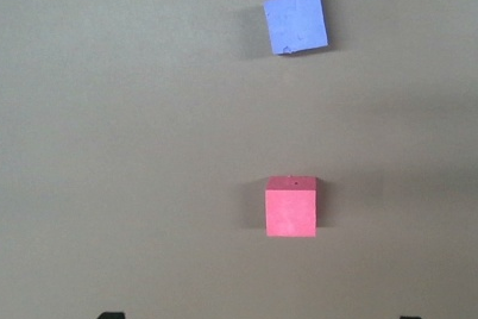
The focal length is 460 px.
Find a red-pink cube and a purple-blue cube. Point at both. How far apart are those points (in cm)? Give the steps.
Red-pink cube: at (291, 195), depth ~ 54.9 cm
Purple-blue cube: at (294, 14), depth ~ 49.8 cm
Gap across the image ~ 19.8 cm
Depth gap = 54.9 - 49.8 = 5.1 cm
Distance = sqrt(gap across the image**2 + depth gap**2) = sqrt(19.8**2 + 5.1**2) = 20.4 cm
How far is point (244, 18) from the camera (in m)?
0.56
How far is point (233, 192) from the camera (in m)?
0.61
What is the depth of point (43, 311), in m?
0.66
